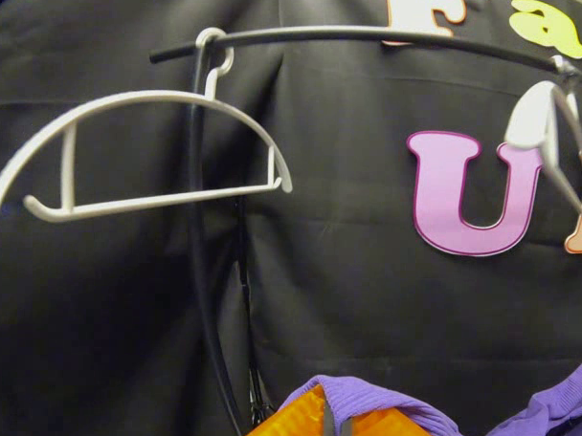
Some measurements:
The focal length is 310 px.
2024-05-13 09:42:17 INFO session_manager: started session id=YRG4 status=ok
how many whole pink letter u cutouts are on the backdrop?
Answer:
just one
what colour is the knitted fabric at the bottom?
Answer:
purple
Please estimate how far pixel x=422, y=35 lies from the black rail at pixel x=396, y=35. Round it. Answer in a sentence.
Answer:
I'd say 2 cm.
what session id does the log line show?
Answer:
the session id is YRG4.
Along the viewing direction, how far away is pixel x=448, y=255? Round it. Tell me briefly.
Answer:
Maybe 57 cm.
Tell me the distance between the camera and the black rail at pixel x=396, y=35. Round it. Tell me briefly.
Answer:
Around 21 cm.
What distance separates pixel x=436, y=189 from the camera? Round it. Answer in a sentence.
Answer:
Its depth is about 56 cm.
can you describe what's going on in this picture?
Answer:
a white hanger hangs from a dark curved rod in front of a black fabric backdrop, with another white piece partly visible at the right. colorful letter cutouts are stuck on the backdrop. some knitted fabric and a bright gripper-like part show along the bottom edge.
